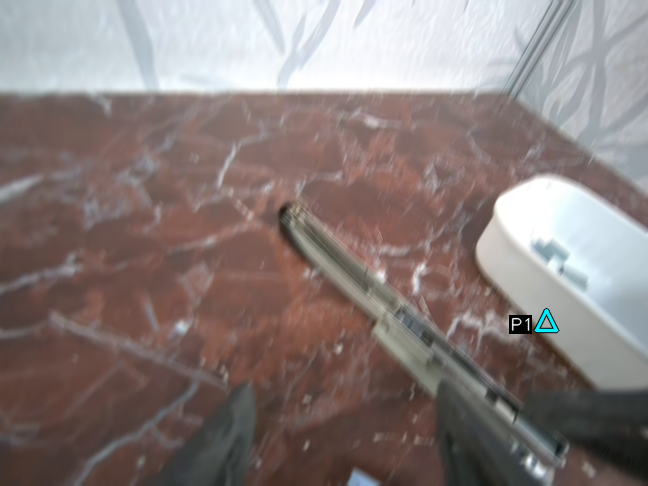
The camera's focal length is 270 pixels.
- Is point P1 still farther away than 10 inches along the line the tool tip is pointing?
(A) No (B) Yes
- (A)
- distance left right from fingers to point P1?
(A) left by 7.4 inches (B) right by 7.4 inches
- (B)
